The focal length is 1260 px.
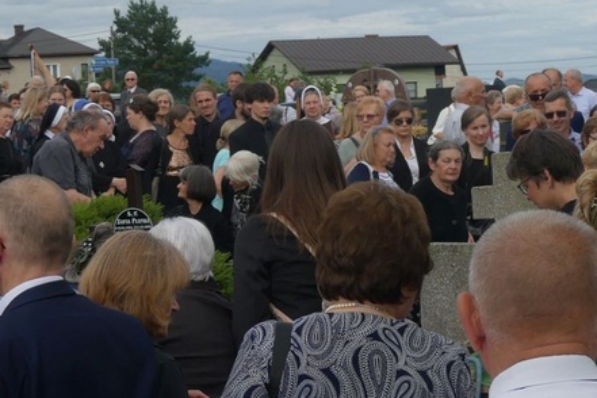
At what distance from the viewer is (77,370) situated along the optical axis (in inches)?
138

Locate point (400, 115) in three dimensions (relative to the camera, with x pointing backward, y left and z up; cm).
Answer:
(-1145, -93, 76)

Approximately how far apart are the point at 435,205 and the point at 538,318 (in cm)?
759

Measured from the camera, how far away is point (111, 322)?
3689mm

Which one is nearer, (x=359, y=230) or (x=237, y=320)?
(x=359, y=230)

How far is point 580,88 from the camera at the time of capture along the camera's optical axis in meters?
16.8

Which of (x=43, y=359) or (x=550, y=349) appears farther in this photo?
(x=43, y=359)

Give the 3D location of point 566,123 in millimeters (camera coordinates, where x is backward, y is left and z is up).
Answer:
(-11341, -2433, 682)

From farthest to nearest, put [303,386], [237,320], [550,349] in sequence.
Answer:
[237,320], [303,386], [550,349]

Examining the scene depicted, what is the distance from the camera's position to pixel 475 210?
10.8 metres

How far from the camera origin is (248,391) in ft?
11.2

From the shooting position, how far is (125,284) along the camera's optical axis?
4.46m

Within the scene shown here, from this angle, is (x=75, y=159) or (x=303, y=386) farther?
(x=75, y=159)

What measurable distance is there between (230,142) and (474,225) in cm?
253

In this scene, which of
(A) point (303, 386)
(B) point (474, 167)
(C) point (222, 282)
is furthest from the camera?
(B) point (474, 167)

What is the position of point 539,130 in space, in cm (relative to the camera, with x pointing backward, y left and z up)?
(-612, -118, 33)

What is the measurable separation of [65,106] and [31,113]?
0.39m

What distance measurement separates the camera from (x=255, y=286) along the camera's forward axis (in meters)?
5.27

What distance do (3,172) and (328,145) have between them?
7804 millimetres

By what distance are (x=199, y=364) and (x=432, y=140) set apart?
9.93 metres

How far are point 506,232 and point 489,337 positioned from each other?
21cm

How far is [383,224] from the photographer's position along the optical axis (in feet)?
12.0

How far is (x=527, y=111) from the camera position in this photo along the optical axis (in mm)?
10682
